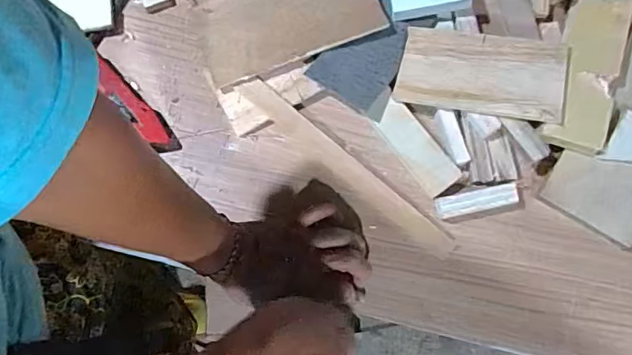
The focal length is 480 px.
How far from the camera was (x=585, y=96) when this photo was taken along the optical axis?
1.399ft

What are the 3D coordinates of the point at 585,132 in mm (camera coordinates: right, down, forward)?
(233, -39, 418)

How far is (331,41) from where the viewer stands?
0.457 m

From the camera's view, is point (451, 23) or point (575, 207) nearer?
point (575, 207)

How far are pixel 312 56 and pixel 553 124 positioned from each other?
0.224m

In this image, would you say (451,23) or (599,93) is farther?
(451,23)

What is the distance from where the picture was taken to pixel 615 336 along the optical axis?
0.417 meters

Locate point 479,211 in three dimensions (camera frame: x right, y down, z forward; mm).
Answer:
(149, 31, 440)

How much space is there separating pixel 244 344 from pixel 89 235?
0.115 metres

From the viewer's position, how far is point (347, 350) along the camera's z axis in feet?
1.152

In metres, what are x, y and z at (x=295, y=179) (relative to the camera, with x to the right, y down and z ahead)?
(-0.019, 0.002, 0.455)

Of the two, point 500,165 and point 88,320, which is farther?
point 500,165

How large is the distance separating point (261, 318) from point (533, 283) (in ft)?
0.824

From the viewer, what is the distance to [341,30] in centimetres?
45.6

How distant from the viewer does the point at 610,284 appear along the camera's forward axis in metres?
0.427

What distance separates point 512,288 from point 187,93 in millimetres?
354

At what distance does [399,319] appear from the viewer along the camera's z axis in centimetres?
42.7

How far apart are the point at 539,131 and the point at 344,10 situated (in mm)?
210

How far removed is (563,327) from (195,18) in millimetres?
447

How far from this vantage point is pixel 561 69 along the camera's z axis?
424 mm

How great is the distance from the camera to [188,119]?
1.543 ft
